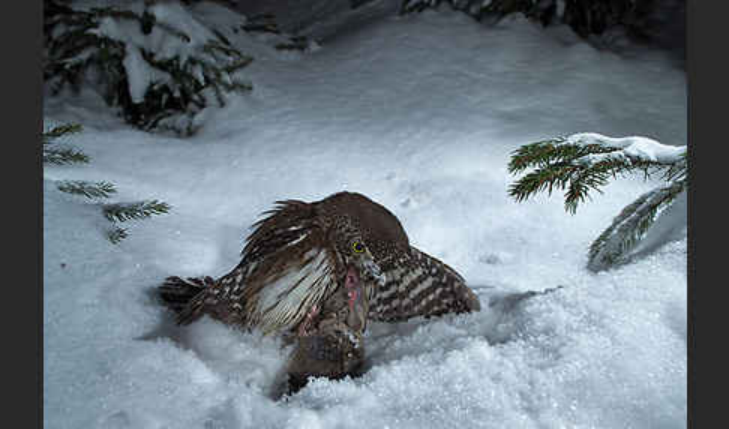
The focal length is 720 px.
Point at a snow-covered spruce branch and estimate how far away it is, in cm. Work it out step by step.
Position in the image: (596, 173)
Edge pixels: (509, 162), (675, 197)
Size in the image = sqrt((675 - 509)**2 + (197 - 162)**2) = 170 px
Physical size ~ 12.2 cm
Depth = focal length * physical size / size in the image = 720 * 12.2 / 170 = 51.7 cm
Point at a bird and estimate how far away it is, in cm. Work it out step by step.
Position in the image: (324, 282)
Edge pixels: (159, 294), (456, 273)
Size in the image = sqrt((456 - 159)**2 + (294 - 273)**2) = 298 px
Physical size ~ 21.7 cm
Depth = focal length * physical size / size in the image = 720 * 21.7 / 298 = 52.4 cm
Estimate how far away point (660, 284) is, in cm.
49.8
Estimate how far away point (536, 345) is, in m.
0.481
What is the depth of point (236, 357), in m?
0.506
